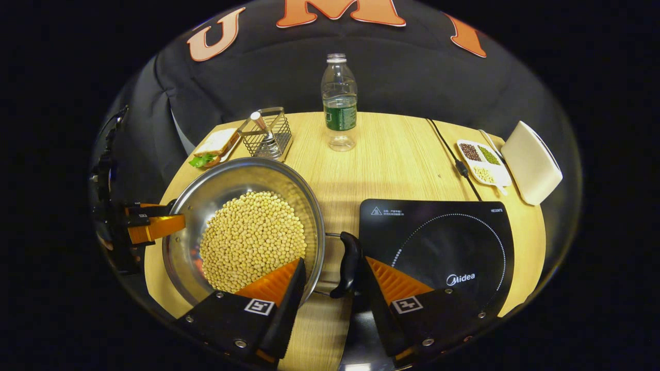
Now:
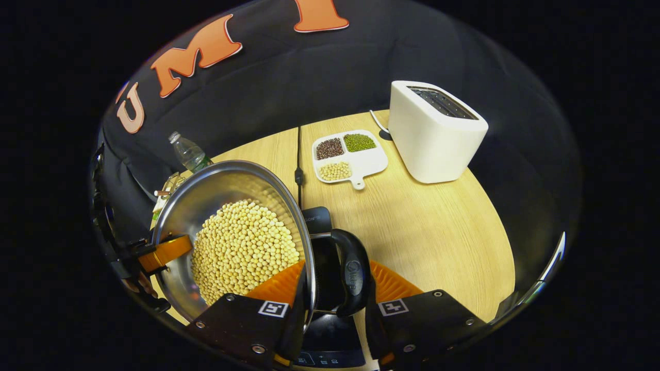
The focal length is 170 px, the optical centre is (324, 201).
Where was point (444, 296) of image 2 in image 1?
on the gripper
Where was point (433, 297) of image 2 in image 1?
on the gripper
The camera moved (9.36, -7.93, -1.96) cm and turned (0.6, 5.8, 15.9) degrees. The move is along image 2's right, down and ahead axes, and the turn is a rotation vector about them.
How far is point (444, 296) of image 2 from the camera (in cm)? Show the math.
In image 1: it moves with the camera, so can't triangulate
Estimated depth ≈ 6.1 cm
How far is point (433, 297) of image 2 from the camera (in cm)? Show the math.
In image 1: it moves with the camera, so can't triangulate
Estimated depth ≈ 6.3 cm
